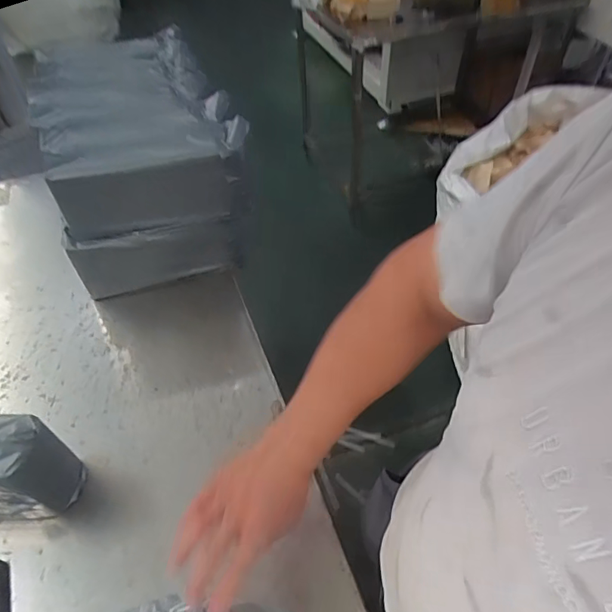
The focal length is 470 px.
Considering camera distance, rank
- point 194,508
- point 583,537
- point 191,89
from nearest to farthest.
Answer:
point 583,537
point 194,508
point 191,89

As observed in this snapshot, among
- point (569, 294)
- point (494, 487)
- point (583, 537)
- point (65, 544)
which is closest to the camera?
point (583, 537)

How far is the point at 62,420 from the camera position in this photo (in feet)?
2.408

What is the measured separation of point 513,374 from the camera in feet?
0.848

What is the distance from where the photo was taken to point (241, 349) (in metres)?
0.821

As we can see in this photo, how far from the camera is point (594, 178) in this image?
245 mm

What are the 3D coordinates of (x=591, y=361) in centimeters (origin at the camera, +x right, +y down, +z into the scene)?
(13.1, 2.6, 21.5)

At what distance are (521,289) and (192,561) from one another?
39.8 cm

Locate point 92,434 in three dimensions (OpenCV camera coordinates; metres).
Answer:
(-0.325, 0.196, 0.713)

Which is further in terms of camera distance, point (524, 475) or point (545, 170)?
point (545, 170)

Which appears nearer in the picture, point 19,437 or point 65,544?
point 19,437

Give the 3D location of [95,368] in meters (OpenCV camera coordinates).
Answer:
(-0.358, 0.107, 0.797)

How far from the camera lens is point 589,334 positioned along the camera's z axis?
0.220 metres

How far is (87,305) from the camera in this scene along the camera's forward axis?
899 mm

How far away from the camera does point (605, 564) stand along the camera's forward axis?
0.656 ft

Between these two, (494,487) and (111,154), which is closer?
(494,487)

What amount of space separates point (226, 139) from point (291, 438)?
0.513m

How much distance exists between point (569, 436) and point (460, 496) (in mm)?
97

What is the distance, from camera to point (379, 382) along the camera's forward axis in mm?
487

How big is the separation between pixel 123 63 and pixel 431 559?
1.161 metres

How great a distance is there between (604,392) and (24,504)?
0.651 m

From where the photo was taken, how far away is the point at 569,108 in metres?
1.950

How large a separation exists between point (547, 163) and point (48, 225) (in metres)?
1.048
